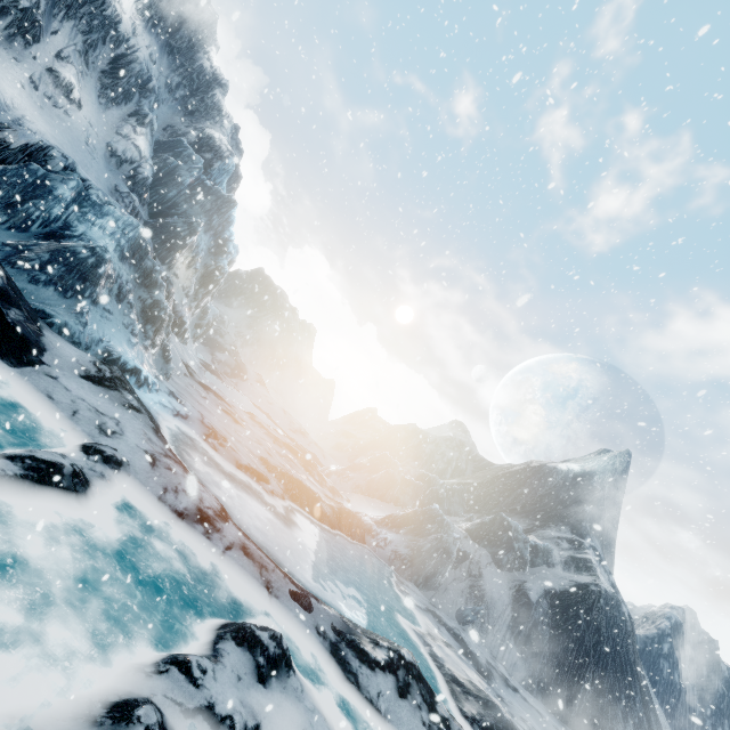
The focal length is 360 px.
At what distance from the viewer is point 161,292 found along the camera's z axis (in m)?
19.6

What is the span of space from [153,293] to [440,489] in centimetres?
4210

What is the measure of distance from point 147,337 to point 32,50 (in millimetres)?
18488

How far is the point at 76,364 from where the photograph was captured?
1066cm

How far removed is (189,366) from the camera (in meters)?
28.1

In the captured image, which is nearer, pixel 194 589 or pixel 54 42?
pixel 194 589

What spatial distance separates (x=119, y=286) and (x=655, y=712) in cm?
4755

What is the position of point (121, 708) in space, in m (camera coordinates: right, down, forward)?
(-2.67, 3.77, 4.00)

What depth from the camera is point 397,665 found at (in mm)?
9750

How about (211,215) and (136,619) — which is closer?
(136,619)

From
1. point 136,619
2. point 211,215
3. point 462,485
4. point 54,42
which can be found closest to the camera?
point 136,619

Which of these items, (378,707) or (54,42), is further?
(54,42)

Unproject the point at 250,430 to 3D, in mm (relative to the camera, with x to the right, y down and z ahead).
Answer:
(-8926, 5107, 28422)

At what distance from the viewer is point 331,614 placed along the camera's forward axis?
1030 cm

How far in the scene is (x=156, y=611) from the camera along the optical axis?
6.21 metres

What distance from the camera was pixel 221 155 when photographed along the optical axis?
36062 millimetres

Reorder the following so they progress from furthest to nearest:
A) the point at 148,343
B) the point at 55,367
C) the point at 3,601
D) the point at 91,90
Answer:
the point at 91,90
the point at 148,343
the point at 55,367
the point at 3,601

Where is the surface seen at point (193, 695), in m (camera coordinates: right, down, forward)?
(-2.31, 4.44, 4.91)

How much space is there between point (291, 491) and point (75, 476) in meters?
14.8

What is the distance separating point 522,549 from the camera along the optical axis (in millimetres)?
35094

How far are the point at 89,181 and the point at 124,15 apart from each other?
2334 cm

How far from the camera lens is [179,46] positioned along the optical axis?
34.9 m

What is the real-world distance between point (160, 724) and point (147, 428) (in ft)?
28.5
